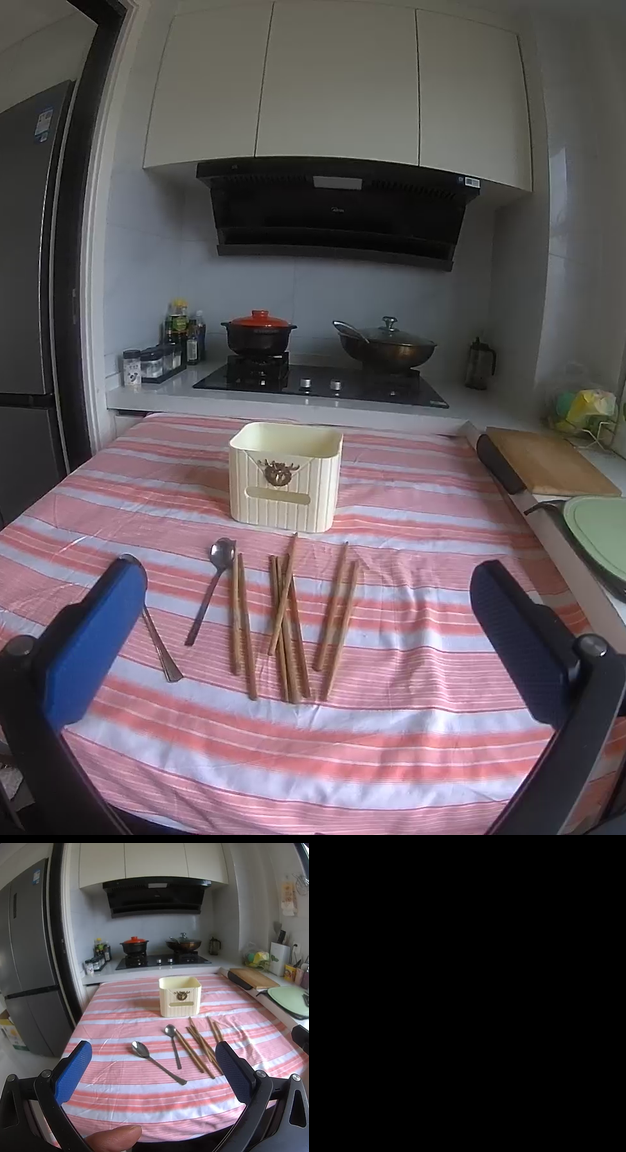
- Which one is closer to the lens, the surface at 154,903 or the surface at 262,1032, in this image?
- The surface at 262,1032 sits closer.
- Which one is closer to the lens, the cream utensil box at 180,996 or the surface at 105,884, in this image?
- The cream utensil box at 180,996 sits closer.
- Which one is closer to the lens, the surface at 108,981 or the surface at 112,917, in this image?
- The surface at 108,981 sits closer.
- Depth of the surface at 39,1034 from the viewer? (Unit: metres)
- Maybe 1.074 m.
